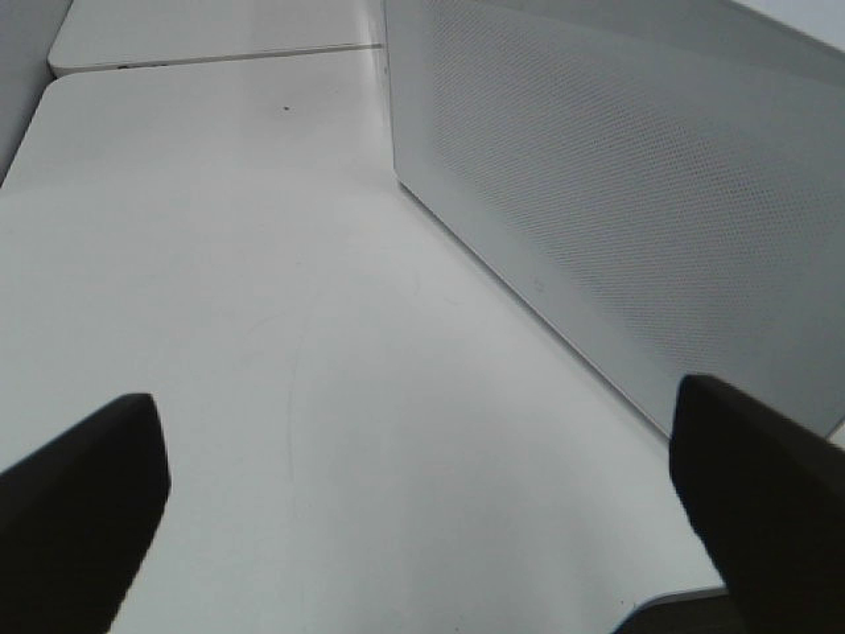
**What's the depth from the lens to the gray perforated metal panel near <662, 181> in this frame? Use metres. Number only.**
0.296

